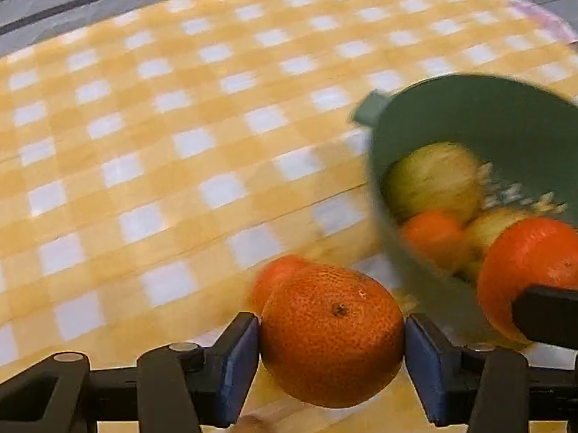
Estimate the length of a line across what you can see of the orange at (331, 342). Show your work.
True size ~ 4.3 cm
Endpoints: (331, 266), (331, 407)
Size in pixels = 407 - 266 = 141 px
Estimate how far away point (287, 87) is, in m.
0.459
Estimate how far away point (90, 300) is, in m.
0.306
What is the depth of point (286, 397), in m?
0.282
